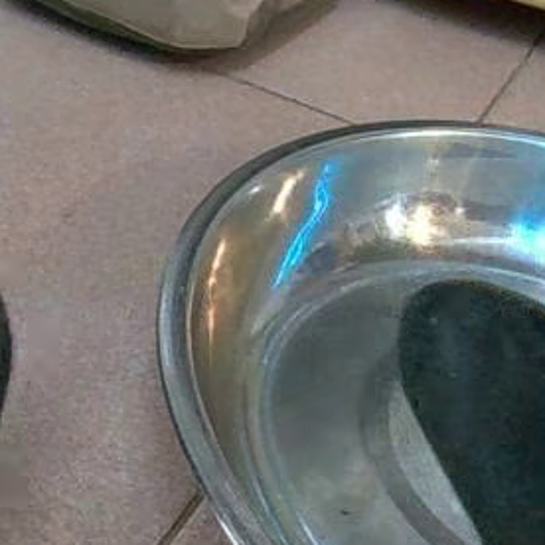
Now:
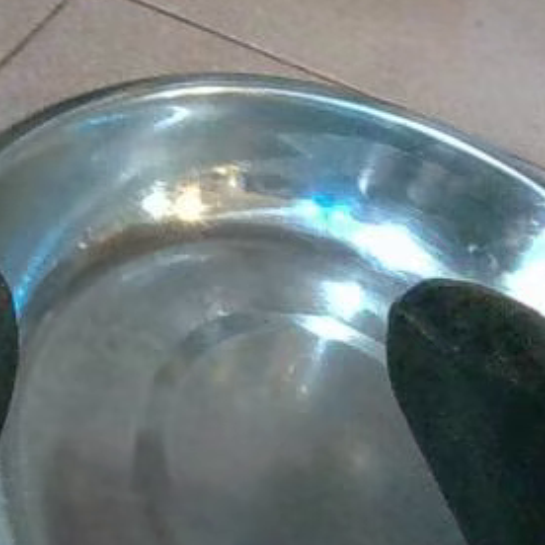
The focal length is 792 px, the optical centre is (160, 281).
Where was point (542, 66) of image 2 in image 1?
out of view
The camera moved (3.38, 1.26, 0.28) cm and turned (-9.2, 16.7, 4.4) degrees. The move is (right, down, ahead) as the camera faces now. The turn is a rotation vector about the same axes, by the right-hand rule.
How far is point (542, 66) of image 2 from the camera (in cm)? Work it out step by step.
Match in image 1: out of view, so can't triangulate
Depth by eye ≈ 28.8 cm
